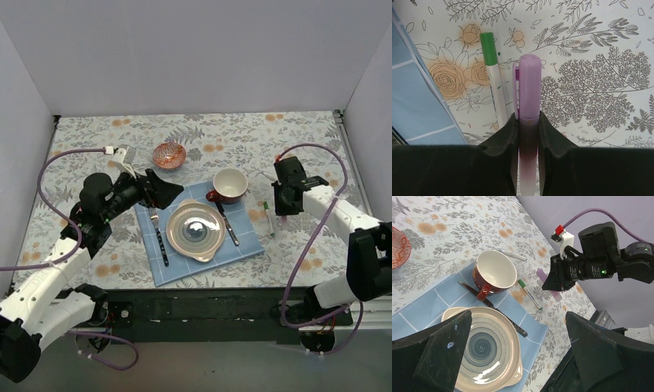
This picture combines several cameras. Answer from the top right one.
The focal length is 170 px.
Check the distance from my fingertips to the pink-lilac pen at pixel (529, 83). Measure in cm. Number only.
4.8

